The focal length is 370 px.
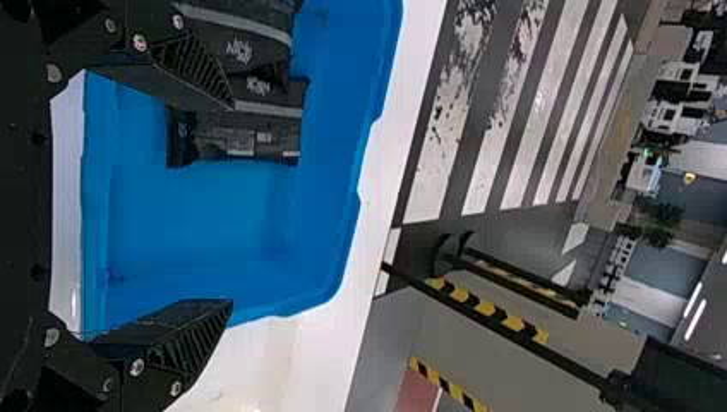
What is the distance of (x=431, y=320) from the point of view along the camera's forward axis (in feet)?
8.74

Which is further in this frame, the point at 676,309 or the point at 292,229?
the point at 676,309

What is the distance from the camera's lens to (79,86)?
23.8 centimetres

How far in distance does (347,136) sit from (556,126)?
12.552 feet

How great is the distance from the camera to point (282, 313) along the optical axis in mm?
362

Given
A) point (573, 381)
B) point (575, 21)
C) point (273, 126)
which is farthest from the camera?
point (575, 21)

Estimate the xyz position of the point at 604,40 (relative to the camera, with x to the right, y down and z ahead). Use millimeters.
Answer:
(2541, -1738, 3884)

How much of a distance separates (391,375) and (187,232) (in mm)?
2630

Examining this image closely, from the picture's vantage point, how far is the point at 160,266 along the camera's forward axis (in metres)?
0.33

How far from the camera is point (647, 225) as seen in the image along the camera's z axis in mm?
9038

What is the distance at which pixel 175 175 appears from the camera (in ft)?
1.03

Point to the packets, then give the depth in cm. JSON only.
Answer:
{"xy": [244, 133], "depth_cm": 31.4}

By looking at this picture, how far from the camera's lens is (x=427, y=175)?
6.977 feet

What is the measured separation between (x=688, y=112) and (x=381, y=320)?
831.8 centimetres

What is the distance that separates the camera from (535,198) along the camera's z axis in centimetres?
391.9

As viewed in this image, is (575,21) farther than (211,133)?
Yes

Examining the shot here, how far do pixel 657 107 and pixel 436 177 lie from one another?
774.0 centimetres

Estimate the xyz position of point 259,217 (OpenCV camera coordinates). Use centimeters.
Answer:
(-11.1, 1.3, 39.6)
